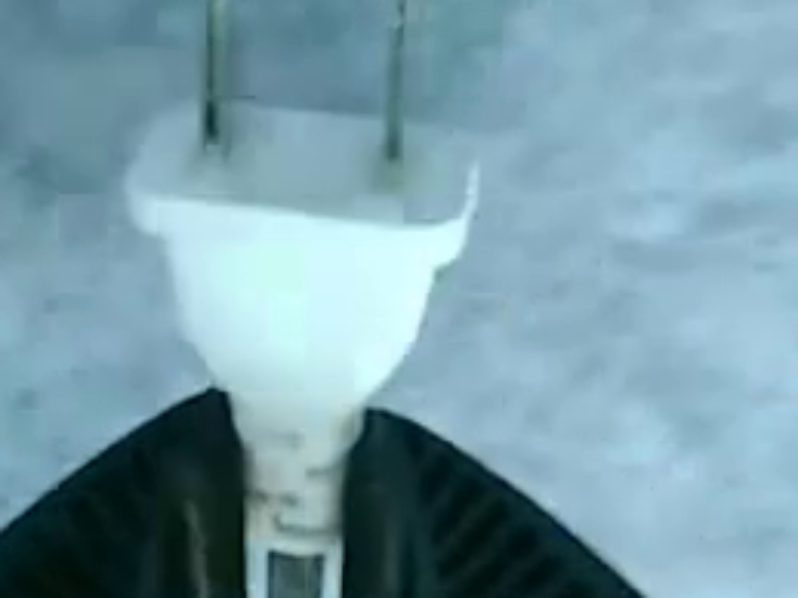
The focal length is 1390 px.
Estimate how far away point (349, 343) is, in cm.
11.1
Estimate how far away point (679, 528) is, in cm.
17.4
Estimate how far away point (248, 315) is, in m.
0.110
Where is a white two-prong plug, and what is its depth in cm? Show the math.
Position in the image: (309, 226)
Edges: (129, 171), (428, 295)
Size in pixels = sqrt((428 - 129)^2 + (295 - 171)^2) = 324 px
Physical size: about 2.5 cm
Distance = focal length * physical size / size in pixels = 1390 * 2.5 / 324 = 10.7 cm
